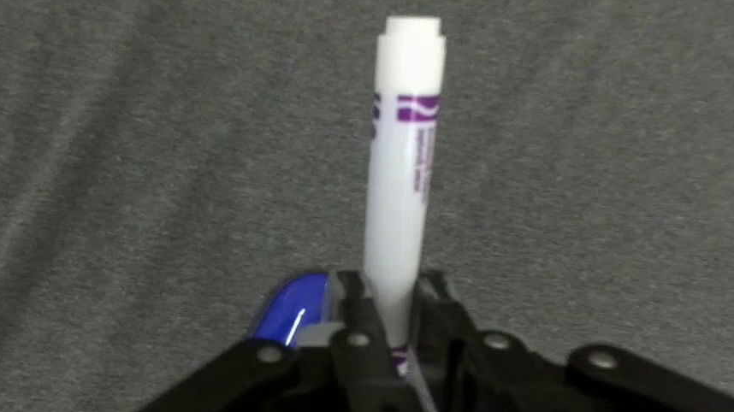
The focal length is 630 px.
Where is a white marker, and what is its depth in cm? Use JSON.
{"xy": [410, 44], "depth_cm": 14.2}
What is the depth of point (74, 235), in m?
0.338
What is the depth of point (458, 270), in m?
0.372
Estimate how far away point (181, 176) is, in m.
0.348
